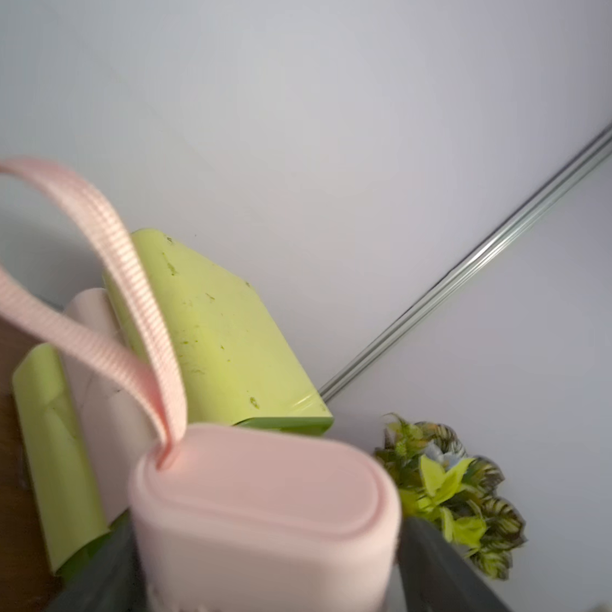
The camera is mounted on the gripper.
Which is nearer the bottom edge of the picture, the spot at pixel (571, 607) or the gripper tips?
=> The spot at pixel (571, 607) is nearer the bottom of the picture than the gripper tips.
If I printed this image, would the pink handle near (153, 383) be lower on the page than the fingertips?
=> No.
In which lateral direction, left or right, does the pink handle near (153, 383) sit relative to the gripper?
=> Left, that's it.
